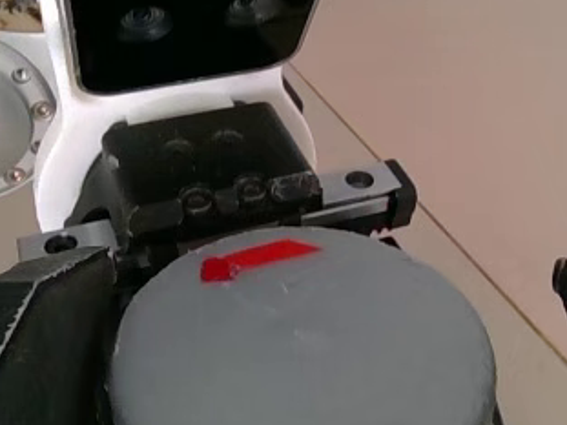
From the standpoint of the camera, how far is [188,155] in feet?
0.445

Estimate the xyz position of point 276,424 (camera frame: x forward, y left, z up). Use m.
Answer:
(0.079, 0.001, -0.023)

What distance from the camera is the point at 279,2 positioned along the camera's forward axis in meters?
0.115

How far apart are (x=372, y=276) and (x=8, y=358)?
51 millimetres

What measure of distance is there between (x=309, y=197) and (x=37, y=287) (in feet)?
0.207

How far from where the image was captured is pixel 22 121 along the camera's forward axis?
0.198m

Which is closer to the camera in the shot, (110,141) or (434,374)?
(434,374)

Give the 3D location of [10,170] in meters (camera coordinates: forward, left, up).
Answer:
(0.209, 0.080, 0.012)

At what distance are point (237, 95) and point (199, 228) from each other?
0.033 meters

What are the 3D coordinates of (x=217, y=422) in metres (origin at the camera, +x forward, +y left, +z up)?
(0.080, 0.007, -0.023)

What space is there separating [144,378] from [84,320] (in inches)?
0.41

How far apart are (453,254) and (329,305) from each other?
34.6cm

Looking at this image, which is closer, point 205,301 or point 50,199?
point 205,301

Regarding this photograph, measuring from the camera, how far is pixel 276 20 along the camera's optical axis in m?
0.120

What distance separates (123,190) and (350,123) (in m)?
0.423

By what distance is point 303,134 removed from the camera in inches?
6.23

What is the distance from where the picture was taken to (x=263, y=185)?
132 millimetres

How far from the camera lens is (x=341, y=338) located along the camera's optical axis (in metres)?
0.090

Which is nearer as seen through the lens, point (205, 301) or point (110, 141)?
point (205, 301)

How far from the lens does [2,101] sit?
0.193 m

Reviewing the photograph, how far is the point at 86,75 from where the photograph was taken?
11.8 centimetres
